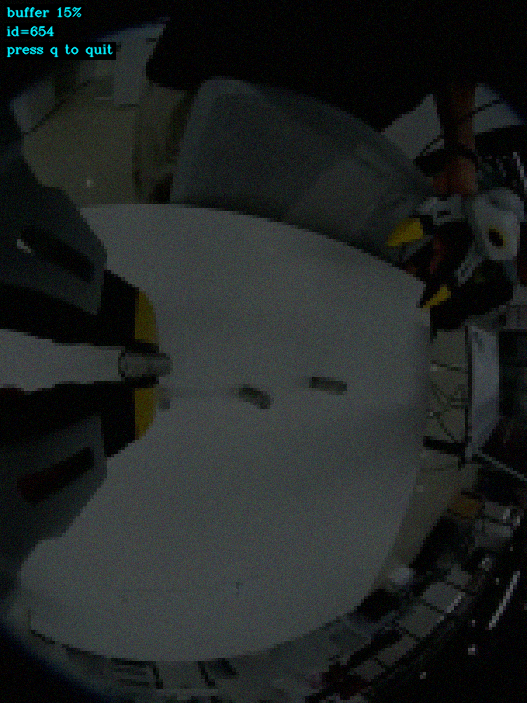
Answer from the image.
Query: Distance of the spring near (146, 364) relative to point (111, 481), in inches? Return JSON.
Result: {"result_in": 7.9}
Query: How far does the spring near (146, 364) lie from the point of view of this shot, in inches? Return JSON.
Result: {"result_in": 4.2}
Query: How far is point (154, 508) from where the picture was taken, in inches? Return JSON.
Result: {"result_in": 8.6}
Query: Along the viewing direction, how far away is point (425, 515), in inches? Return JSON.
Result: {"result_in": 85.8}
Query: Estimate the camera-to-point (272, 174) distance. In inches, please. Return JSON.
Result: {"result_in": 9.2}
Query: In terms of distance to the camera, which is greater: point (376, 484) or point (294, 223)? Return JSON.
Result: {"result": "point (376, 484)"}
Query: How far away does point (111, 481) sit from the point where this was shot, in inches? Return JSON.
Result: {"result_in": 7.9}
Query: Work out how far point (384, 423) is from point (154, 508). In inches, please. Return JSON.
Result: {"result_in": 15.3}
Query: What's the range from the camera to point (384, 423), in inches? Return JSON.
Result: {"result_in": 14.6}
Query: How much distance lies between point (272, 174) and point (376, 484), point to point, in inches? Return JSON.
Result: {"result_in": 21.8}
